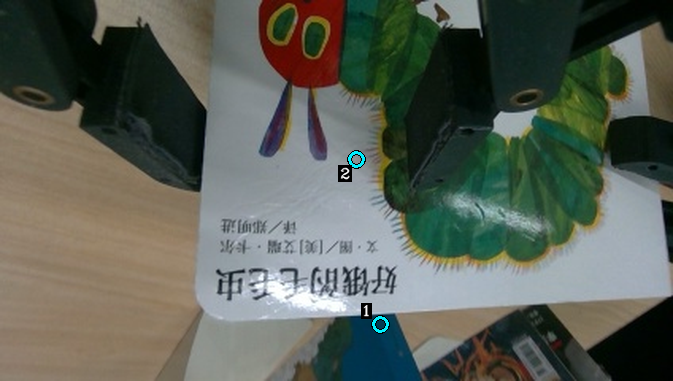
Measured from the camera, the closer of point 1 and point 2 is point 2.
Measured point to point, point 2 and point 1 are 176 mm apart.
